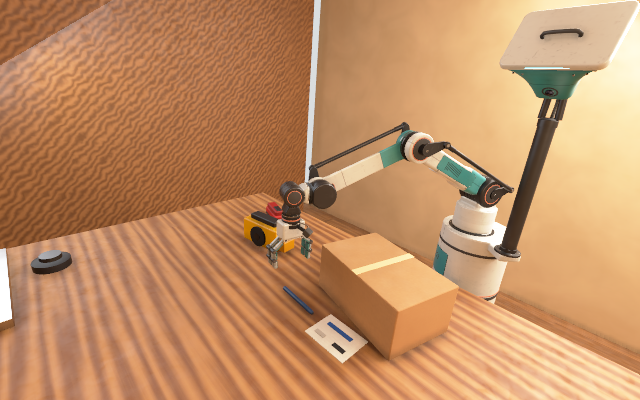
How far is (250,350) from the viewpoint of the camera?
2.933ft

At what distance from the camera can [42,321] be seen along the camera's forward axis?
0.942 m

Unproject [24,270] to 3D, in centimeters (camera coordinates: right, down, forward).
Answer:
(-111.4, 26.6, 116.7)

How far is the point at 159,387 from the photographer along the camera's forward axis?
77.0 cm

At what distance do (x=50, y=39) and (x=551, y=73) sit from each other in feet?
8.278

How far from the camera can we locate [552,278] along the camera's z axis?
2246 mm

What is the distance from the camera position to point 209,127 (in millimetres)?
2677

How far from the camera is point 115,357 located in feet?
2.762

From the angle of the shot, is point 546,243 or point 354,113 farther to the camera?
point 354,113

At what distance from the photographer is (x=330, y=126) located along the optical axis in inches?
137.46

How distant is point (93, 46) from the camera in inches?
78.10

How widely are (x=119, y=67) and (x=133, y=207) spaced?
1.022 m

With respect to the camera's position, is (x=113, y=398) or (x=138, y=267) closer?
(x=113, y=398)

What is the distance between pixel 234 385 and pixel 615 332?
2.548m

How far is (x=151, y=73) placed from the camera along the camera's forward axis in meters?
2.253

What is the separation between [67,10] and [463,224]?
251.2 cm

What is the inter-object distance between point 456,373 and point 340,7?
3.268 meters

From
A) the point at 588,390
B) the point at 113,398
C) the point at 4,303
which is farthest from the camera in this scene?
the point at 4,303

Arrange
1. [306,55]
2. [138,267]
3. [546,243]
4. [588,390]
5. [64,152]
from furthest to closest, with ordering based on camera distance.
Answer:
[306,55]
[546,243]
[64,152]
[138,267]
[588,390]

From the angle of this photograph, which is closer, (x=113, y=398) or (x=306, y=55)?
(x=113, y=398)

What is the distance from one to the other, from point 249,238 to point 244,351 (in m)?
0.665

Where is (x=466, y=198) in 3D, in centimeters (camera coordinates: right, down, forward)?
(62.3, -0.6, 131.6)

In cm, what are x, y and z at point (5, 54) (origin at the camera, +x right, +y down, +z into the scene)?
(-175.9, -81.4, 173.1)
